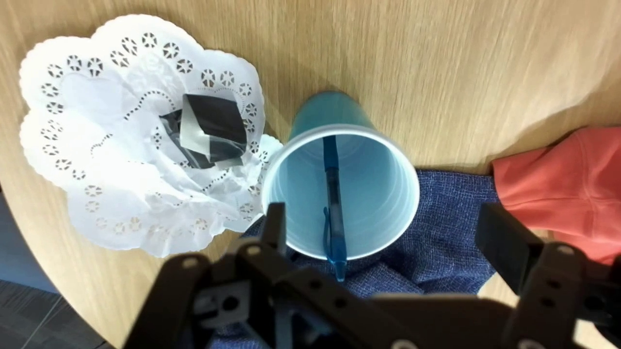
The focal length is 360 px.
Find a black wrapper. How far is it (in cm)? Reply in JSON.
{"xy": [216, 126], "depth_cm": 28.0}
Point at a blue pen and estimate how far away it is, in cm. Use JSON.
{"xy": [334, 198], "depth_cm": 26.0}
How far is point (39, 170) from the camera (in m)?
0.308
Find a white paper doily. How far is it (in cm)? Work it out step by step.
Pixel: (122, 194)
Opposite edges: (37, 172), (264, 100)
Apparent size = sqrt((264 - 37)^2 + (172 - 100)^2) = 238 px
Physical size ≈ 20.6 cm
Depth = focal length * physical size / apparent size = 360 * 20.6 / 238 = 31.2 cm
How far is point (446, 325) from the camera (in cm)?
8.6
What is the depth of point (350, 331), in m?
0.074
